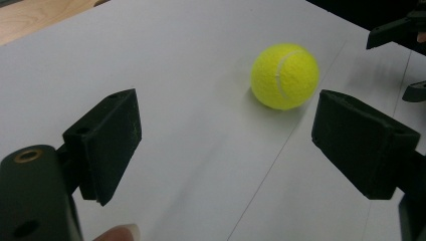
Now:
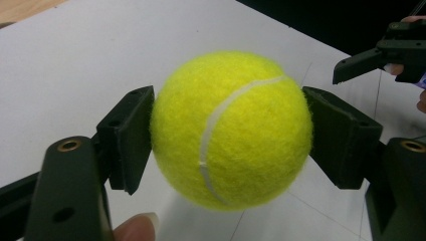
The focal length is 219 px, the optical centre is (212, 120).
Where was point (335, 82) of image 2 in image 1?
[368, 47]
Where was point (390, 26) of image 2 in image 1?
[419, 1]
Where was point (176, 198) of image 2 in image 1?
[243, 117]
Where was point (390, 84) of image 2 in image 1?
[418, 61]
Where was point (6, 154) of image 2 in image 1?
[129, 77]
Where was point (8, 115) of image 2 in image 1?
[126, 55]
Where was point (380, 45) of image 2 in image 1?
[409, 15]
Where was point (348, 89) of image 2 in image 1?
[378, 62]
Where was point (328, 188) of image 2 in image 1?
hidden
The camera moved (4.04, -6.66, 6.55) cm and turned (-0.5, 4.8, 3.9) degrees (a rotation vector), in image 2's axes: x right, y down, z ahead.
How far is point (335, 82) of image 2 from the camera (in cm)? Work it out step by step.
In image 1: (368, 47)
Lens distortion: small
With the camera's turn undone = (368, 47) rotated by (0.5, -4.8, -3.9) degrees = (337, 39)
Parallax in y = 39 - 82 = -43 px
Pixels from centre = 39 - 120 = -81 px
Depth = (focal length * move down - pixels from centre * move ahead) / parallax = (219 * (-6.66) - (-81) * 6.55) / (-43) = (-1458.54 - (-530.55)) / (-43) = -927.99 / (-43) = 21.6 cm
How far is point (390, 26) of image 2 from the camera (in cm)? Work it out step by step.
In image 1: (419, 1)
Lens distortion: small
With the camera's turn undone = (419, 1) rotated by (0.5, -4.8, -3.9) degrees = (380, -5)
Parallax in y = -5 - 26 = -31 px
Pixels from centre = -5 - 120 = -125 px
Depth = (focal length * move down - pixels from centre * move ahead) / parallax = (219 * (-6.66) - (-125) * 6.55) / (-31) = (-1458.54 - (-818.75)) / (-31) = -639.79 / (-31) = 20.6 cm
